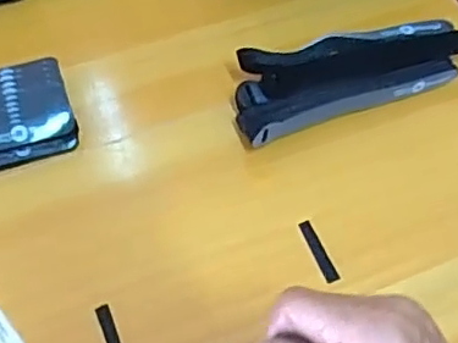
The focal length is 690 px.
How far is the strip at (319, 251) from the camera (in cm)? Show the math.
Edges: (301, 222), (334, 282)
Physical size ≈ 5.2 cm
Size in pixels = √((334 - 301)² + (282 - 222)²) = 68 px
Distance = focal length · physical size / size in pixels = 690 · 5.2 / 68 = 52.8 cm
